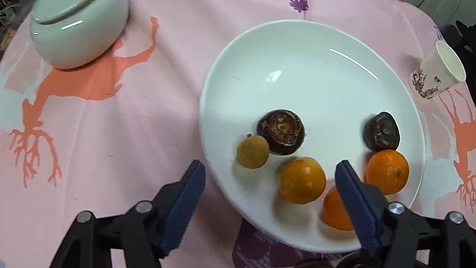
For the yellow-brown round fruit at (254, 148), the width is 2.7 centimetres.
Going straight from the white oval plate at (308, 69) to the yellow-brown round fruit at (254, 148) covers 13.0 centimetres.
